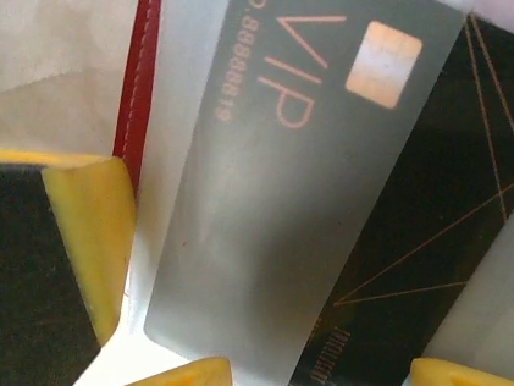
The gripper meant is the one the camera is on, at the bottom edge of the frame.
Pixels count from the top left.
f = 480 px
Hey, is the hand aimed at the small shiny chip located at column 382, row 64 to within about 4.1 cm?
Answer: No.
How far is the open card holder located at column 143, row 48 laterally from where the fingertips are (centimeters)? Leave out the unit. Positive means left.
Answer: +3.5
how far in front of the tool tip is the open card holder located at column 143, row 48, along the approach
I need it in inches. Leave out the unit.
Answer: 1.1
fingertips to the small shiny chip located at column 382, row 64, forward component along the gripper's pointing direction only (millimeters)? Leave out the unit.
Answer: 6
